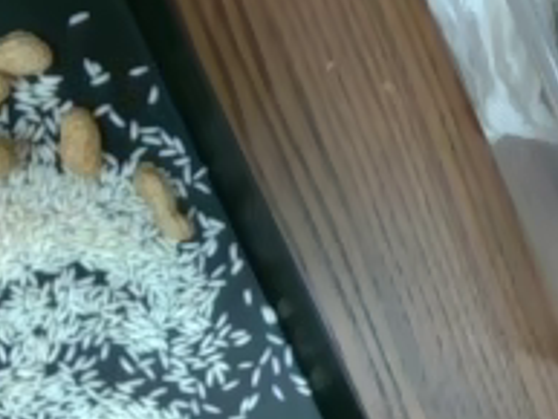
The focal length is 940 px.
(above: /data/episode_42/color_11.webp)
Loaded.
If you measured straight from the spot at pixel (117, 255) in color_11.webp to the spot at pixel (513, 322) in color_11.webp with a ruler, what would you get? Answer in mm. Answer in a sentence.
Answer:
The distance of the spot at pixel (117, 255) in color_11.webp from the spot at pixel (513, 322) in color_11.webp is about 147 mm.
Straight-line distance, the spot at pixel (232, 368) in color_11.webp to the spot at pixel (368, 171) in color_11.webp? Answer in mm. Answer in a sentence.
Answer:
The spot at pixel (368, 171) in color_11.webp lies at a distance from the spot at pixel (232, 368) in color_11.webp of about 84 mm.
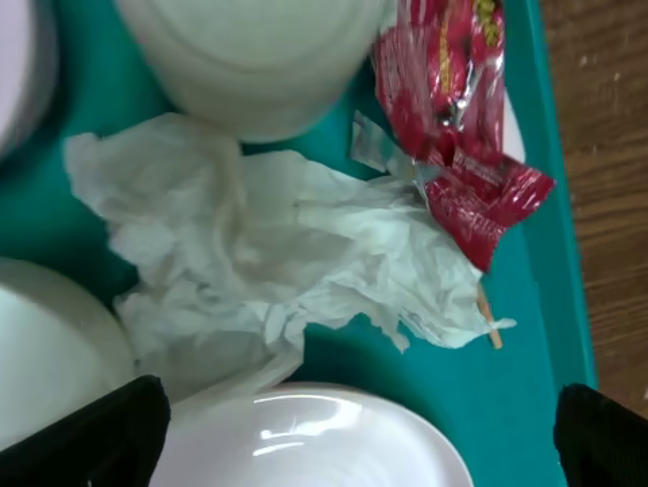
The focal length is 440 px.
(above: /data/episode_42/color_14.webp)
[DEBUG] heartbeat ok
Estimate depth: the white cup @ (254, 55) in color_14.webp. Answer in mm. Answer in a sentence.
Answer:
The white cup @ (254, 55) in color_14.webp lies at roughly 93 mm from the camera.
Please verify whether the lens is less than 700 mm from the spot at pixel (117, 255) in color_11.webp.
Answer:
yes
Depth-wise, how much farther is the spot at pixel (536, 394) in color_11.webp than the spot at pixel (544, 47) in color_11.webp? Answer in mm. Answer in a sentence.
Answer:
The front-to-back separation from the spot at pixel (544, 47) in color_11.webp back to the spot at pixel (536, 394) in color_11.webp is 106 mm.
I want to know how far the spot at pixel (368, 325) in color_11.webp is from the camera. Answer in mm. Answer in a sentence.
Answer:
Looking through the camera, the spot at pixel (368, 325) in color_11.webp is about 340 mm away.
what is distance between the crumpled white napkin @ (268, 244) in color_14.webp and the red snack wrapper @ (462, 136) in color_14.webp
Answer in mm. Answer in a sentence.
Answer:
The distance of the crumpled white napkin @ (268, 244) in color_14.webp from the red snack wrapper @ (462, 136) in color_14.webp is about 82 mm.
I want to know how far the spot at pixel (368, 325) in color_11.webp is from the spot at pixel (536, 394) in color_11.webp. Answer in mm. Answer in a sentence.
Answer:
In the real scene, the spot at pixel (368, 325) in color_11.webp and the spot at pixel (536, 394) in color_11.webp are separated by 72 mm, point to point.
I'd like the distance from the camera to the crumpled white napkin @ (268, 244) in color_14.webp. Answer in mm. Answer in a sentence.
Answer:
The z-distance from the camera to the crumpled white napkin @ (268, 244) in color_14.webp is 133 mm.
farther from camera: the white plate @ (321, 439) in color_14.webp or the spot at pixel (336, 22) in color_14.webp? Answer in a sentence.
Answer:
In terms of distance to the camera, between the white plate @ (321, 439) in color_14.webp and the spot at pixel (336, 22) in color_14.webp the larger belongs to the white plate @ (321, 439) in color_14.webp.
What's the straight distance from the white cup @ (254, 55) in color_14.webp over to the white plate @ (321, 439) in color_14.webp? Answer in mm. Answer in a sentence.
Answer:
The vector from the white cup @ (254, 55) in color_14.webp to the white plate @ (321, 439) in color_14.webp has a length of 177 mm.
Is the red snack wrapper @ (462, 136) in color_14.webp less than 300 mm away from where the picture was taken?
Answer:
yes
